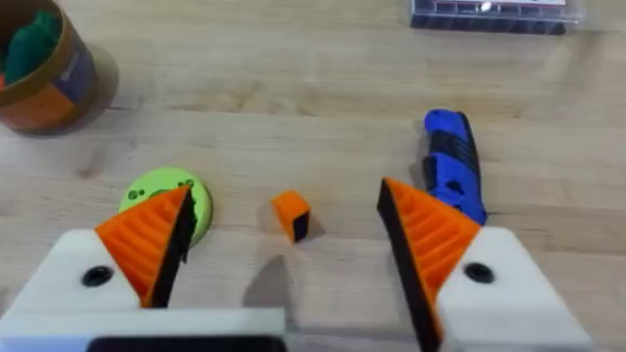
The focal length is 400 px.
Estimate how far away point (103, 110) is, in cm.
46.9
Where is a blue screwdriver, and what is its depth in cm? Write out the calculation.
Pixel: (452, 163)
Opposite edges: (423, 171), (478, 164)
Apparent size = √((478 - 423)² + (171 - 164)²) = 55 px
Actual size ≈ 5.1 cm
Distance = focal length · actual size / apparent size = 400 · 5.1 / 55 = 37.1 cm
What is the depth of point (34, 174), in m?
0.44
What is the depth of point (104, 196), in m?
0.42
